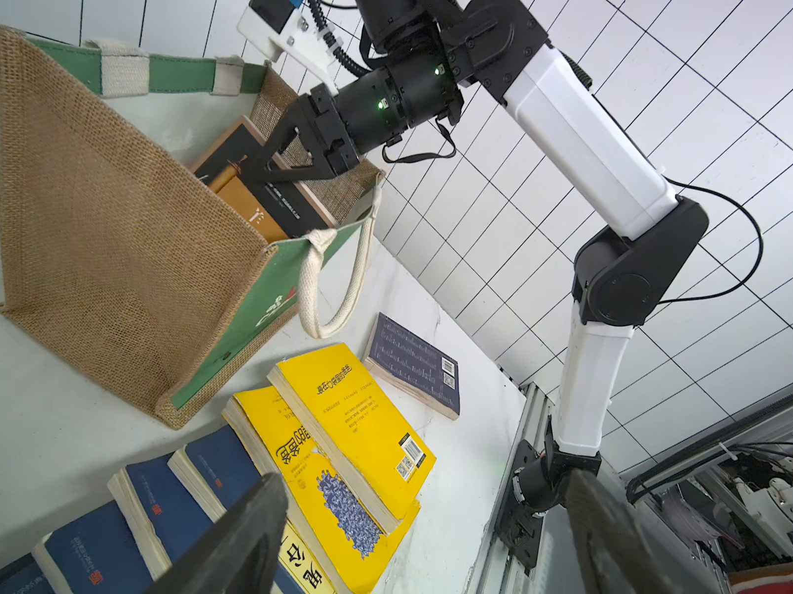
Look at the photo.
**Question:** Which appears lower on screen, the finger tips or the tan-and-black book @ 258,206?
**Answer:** The finger tips are lower in the shot.

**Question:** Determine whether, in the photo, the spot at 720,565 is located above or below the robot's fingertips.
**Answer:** In the photo, the spot at 720,565 is below the robot's fingertips.

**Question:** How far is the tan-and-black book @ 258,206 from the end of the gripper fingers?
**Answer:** The fingertips are 33.1 centimetres from the tan-and-black book @ 258,206.

